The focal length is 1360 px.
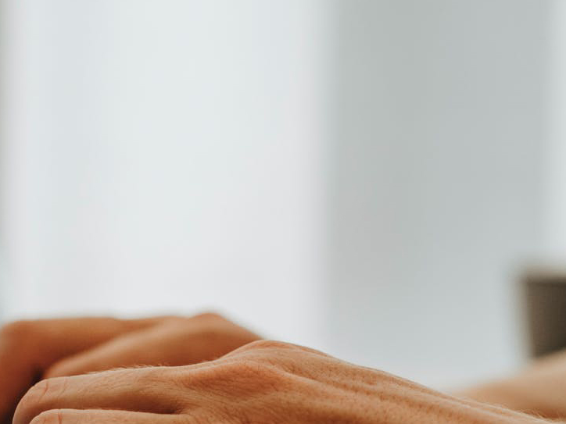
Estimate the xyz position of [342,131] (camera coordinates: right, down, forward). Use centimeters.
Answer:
(10, -14, 237)

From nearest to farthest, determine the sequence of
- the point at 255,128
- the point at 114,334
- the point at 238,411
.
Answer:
the point at 238,411 < the point at 114,334 < the point at 255,128

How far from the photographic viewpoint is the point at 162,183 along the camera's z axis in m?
2.34

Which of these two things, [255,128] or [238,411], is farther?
[255,128]

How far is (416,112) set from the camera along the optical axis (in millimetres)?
2377

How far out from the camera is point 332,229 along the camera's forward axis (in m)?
2.35

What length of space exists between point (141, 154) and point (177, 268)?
0.21m

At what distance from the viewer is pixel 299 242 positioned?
233 centimetres

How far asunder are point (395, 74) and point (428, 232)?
28 cm

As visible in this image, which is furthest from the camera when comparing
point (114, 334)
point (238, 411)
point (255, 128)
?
point (255, 128)

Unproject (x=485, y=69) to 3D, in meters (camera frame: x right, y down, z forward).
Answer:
(0.34, -0.24, 2.37)

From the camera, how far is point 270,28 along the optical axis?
2.33 meters

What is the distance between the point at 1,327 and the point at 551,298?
0.70 metres

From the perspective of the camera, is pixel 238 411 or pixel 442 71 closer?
pixel 238 411

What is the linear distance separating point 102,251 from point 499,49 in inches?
29.8

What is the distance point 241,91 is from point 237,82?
2 centimetres

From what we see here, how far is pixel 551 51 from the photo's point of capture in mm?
2341

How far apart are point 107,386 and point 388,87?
197cm

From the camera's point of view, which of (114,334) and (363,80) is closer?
(114,334)

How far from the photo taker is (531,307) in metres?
1.25

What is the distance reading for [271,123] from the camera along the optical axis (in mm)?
2328

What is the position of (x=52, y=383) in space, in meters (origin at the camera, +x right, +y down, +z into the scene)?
(-0.08, 0.06, 0.44)

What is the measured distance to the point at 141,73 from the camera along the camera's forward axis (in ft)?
7.72
